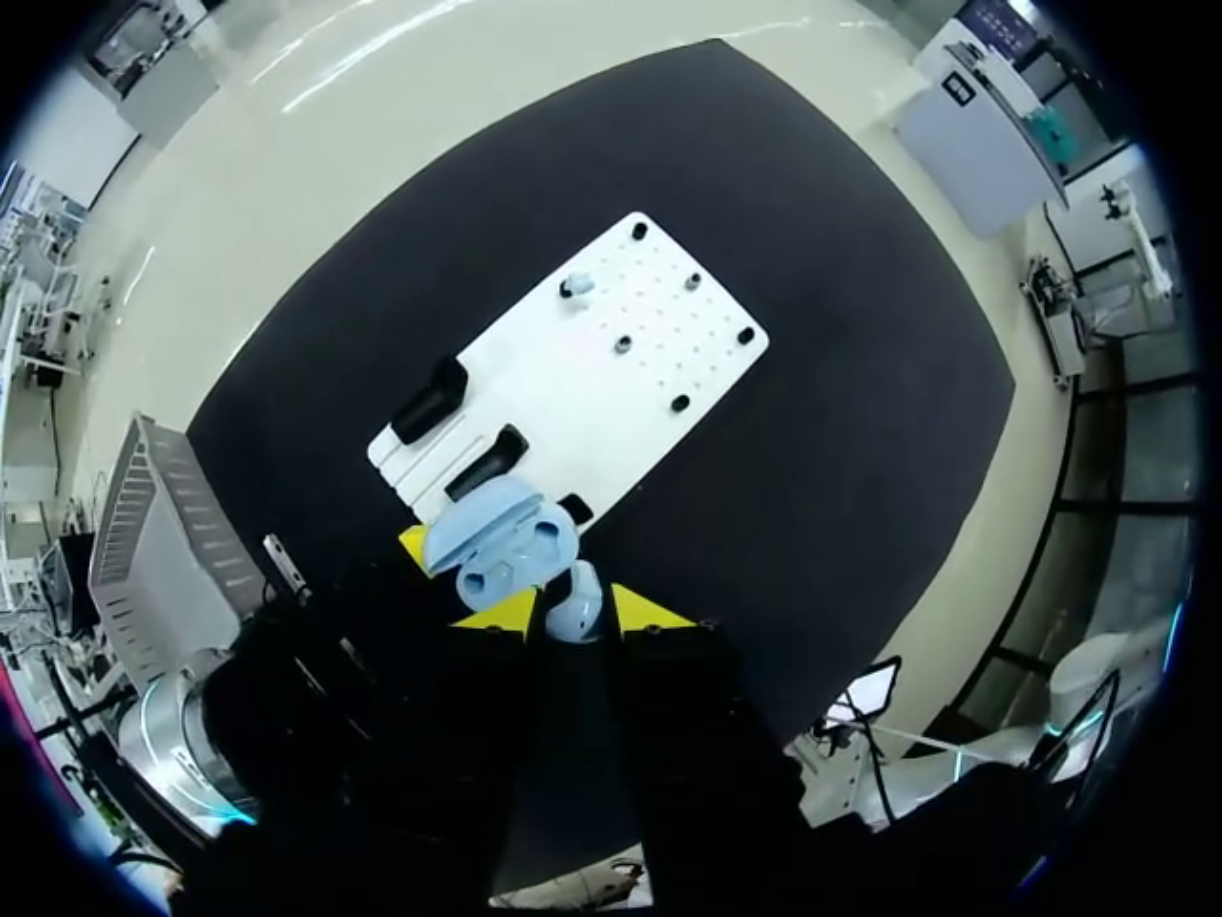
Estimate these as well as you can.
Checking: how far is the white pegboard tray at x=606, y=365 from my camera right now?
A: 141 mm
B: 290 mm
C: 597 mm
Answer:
B
